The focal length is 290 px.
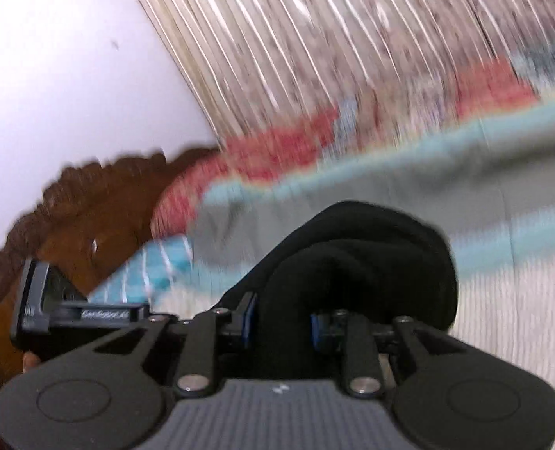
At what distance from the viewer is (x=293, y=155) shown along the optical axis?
1.008m

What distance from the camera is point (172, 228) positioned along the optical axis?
3.307 feet

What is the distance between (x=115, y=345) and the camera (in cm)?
7.1

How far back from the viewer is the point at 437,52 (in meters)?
0.845

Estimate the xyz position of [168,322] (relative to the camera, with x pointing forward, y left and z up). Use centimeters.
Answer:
(8.6, 3.5, -3.1)

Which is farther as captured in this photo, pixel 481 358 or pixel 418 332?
pixel 418 332

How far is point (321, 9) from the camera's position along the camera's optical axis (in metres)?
0.919

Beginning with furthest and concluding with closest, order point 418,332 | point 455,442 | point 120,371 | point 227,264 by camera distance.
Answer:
point 227,264 → point 418,332 → point 120,371 → point 455,442

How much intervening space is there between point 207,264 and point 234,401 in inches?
33.15

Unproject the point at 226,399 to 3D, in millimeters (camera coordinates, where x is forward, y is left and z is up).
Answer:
(51, 10, -35)

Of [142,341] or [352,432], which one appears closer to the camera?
[352,432]

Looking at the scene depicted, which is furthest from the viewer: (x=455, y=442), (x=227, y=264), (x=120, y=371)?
(x=227, y=264)

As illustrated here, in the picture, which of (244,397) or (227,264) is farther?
(227,264)

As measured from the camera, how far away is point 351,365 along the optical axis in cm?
6.2

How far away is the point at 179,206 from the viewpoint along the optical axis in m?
1.035

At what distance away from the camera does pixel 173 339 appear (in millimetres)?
82

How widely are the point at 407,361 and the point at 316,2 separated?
125.0 centimetres

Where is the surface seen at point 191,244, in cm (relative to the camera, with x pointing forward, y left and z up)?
(93.5, 28.1, -6.3)

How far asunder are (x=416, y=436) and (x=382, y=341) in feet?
0.147

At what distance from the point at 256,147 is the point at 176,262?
554 mm

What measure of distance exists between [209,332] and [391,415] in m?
0.055

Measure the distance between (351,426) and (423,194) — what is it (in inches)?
20.94

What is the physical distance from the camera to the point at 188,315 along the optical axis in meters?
0.721
